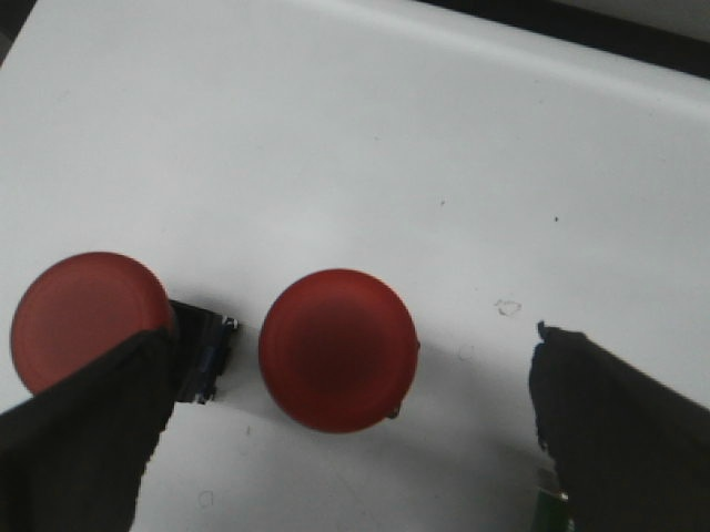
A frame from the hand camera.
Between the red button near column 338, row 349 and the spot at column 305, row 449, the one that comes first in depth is the red button near column 338, row 349.
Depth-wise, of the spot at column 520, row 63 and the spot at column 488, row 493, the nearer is the spot at column 488, row 493.
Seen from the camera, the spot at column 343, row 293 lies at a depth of 13.2 centimetres.
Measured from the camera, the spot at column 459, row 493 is 18.7 centimetres away.
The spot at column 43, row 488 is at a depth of 6.6 centimetres.
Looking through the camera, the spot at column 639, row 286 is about 20.4 centimetres away.
